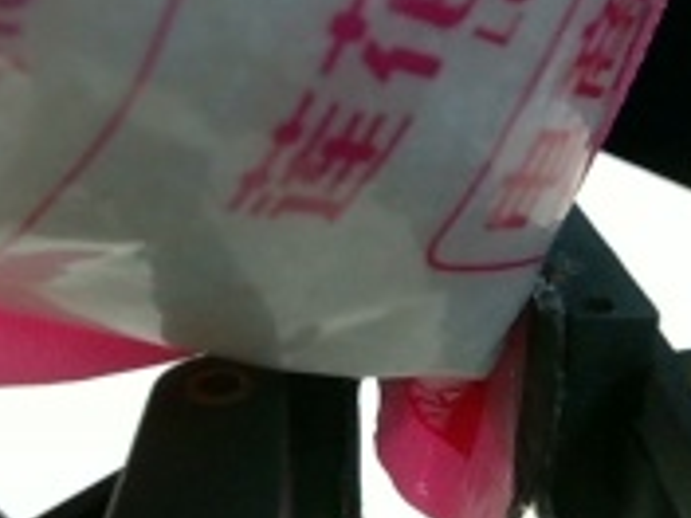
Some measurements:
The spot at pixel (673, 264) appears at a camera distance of 275 mm.
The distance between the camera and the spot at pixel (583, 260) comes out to 82 mm.
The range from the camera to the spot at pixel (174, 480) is 63 mm.
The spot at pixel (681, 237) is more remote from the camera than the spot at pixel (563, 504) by 209 mm.
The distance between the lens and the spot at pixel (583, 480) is 81 mm.
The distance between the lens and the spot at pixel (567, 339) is 74 mm.
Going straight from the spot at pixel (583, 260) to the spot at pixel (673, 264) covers 211 mm.
